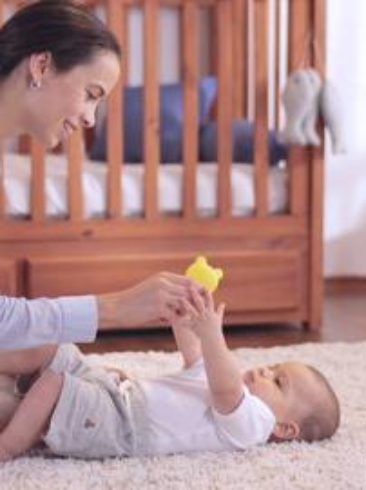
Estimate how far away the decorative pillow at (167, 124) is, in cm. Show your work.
Opposite edges: (99, 119), (209, 119)
Actual size ≈ 31.9 cm
Apparent size = 209 - 99 = 110 px
Focal length ≈ 1130 px
Distance from the camera = focal length * actual size / apparent size = 1130 * 31.9 / 110 = 327.7 cm
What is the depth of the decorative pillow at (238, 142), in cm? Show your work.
Opposite edges: (199, 143), (287, 148)
Actual size ≈ 23.2 cm
Apparent size = sqrt((287 - 199)^2 + (148 - 143)^2) = 88 px
Distance from the camera = focal length * actual size / apparent size = 1130 * 23.2 / 88 = 297.9 cm
